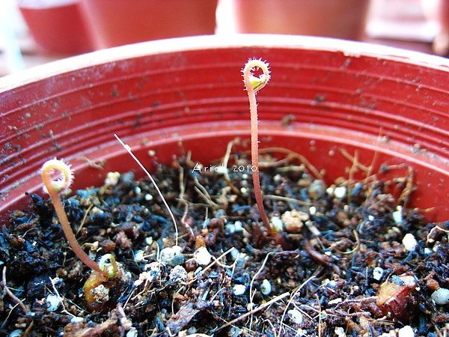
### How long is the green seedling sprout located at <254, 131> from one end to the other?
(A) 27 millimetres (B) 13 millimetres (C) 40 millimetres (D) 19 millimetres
C

